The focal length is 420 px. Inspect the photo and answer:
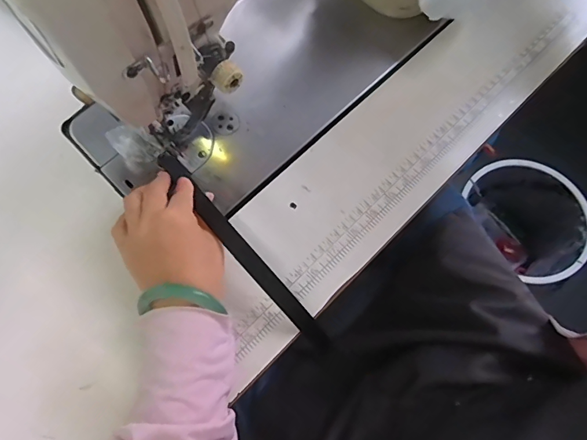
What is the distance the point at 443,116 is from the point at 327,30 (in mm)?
157

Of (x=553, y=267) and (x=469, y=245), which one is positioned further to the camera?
(x=553, y=267)

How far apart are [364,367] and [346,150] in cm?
29.9

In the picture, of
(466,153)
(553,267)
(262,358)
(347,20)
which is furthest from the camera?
(553,267)

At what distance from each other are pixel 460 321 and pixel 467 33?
0.329 metres

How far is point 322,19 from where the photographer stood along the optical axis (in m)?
0.463

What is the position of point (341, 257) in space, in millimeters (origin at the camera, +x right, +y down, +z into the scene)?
(41, 32, 369)

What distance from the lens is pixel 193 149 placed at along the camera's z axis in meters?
0.401

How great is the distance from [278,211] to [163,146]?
122mm

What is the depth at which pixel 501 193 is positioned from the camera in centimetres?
103.0

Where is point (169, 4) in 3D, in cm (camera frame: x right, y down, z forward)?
(-5.7, -9.9, 19.6)

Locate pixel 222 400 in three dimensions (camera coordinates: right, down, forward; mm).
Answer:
(-51, 130, 305)

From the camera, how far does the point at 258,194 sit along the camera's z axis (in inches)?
15.28

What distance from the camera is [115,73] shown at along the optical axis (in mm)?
242

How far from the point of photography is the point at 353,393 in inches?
21.52

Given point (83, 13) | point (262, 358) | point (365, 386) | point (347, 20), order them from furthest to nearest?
point (365, 386)
point (347, 20)
point (262, 358)
point (83, 13)

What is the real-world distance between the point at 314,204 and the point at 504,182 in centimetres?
79.1

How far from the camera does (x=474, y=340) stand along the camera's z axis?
492 mm

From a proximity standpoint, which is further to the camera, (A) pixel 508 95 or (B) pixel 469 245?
(B) pixel 469 245

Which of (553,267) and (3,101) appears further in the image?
(553,267)

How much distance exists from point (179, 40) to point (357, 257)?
229 millimetres

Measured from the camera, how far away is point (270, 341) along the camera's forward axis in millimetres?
344

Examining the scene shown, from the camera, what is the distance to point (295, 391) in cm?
60.1
